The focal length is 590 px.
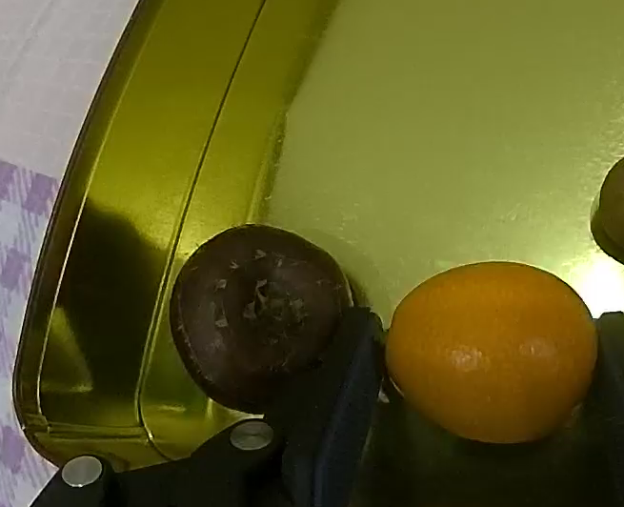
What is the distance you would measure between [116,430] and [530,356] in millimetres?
102

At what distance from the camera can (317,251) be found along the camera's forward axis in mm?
133

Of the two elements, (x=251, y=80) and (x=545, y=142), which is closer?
(x=545, y=142)

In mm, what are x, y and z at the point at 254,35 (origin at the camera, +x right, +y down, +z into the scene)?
(-20, -65, 172)

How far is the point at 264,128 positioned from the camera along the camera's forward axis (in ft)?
0.534

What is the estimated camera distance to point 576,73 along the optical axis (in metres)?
0.137

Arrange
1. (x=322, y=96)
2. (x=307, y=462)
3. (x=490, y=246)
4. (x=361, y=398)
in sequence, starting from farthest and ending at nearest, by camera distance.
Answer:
(x=322, y=96) > (x=490, y=246) > (x=361, y=398) > (x=307, y=462)

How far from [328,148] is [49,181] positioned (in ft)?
0.329

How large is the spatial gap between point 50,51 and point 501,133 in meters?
0.175

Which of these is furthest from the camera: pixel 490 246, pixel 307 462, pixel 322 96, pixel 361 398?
pixel 322 96

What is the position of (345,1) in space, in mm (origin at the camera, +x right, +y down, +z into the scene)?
(7, -75, 166)

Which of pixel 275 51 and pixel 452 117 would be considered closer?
pixel 452 117

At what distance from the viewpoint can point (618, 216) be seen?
0.110 metres

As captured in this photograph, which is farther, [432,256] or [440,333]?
[432,256]

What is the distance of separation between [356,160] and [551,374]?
78mm

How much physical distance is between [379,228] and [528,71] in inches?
2.26

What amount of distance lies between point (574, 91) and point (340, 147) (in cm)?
6.4

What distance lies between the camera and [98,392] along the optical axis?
134 mm

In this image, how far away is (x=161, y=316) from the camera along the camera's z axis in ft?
0.515

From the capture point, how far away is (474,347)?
0.098 m

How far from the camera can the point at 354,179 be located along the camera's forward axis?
15.0 cm

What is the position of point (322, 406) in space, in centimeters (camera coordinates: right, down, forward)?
(0.1, 2.4, 9.1)

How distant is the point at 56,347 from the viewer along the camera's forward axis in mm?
122
